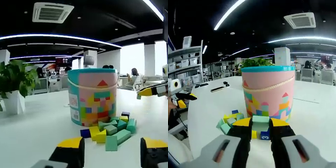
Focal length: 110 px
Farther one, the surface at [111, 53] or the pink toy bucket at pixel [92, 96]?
the surface at [111, 53]
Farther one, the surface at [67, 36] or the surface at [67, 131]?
the surface at [67, 36]
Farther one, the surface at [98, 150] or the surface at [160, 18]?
the surface at [160, 18]
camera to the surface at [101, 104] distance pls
342 millimeters
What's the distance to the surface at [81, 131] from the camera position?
298 millimeters
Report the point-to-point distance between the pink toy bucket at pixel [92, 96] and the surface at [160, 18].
3026 millimeters
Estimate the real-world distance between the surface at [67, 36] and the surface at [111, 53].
3049 millimeters
